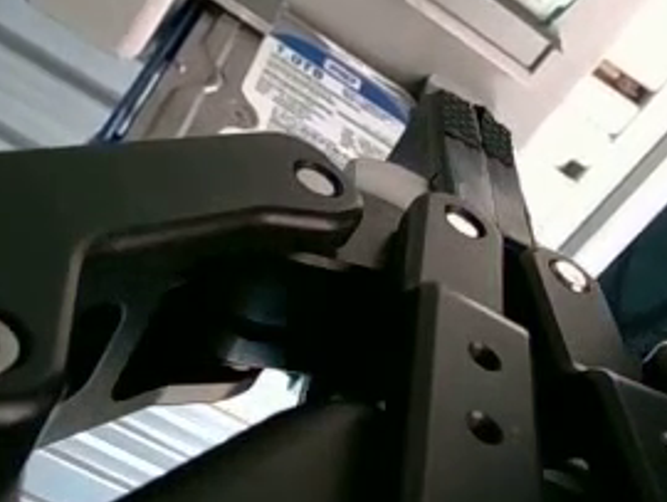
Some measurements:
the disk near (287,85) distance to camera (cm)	31.0
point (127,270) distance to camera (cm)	9.3
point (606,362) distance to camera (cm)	10.8
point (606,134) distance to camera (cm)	37.5
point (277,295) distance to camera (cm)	11.2
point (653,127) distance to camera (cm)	37.2
